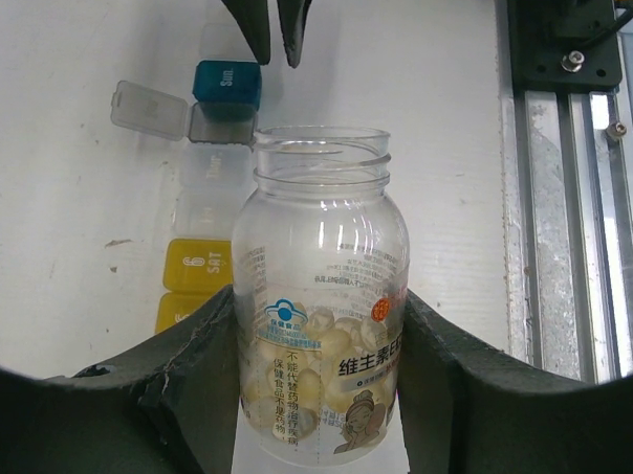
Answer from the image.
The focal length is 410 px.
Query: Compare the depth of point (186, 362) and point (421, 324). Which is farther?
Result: point (421, 324)
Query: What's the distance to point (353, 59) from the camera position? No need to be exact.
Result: 28 cm
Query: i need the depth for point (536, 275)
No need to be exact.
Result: 24 cm
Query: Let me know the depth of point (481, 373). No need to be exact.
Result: 7 cm
